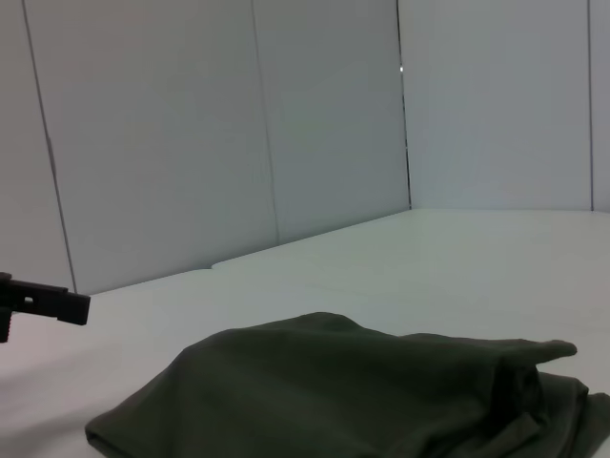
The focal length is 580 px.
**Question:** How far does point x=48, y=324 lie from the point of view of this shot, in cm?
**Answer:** It's 70.8 cm away.

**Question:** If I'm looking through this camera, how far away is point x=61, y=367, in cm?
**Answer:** Close to 55.0 cm.

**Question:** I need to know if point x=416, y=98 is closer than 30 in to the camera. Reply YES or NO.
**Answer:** NO.

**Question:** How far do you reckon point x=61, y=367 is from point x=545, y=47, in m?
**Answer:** Close to 0.960 m.

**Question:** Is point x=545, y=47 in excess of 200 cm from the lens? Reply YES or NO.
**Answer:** NO.

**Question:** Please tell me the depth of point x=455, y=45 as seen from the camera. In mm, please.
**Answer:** The camera is 1193 mm from point x=455, y=45.

